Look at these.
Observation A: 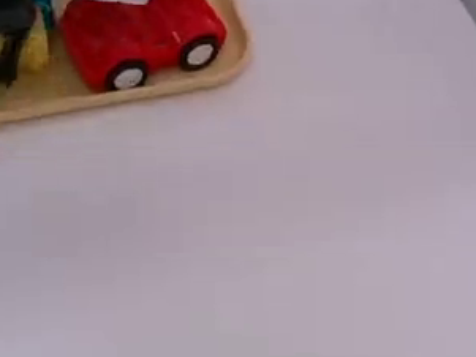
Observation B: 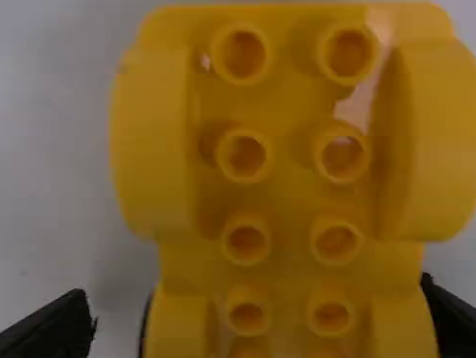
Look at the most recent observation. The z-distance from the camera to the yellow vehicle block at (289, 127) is 2.5 inches.
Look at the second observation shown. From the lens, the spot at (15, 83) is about 3.3 inches away.
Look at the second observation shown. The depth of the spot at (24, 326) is 2.9 inches.
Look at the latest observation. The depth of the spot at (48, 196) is 3.7 inches.
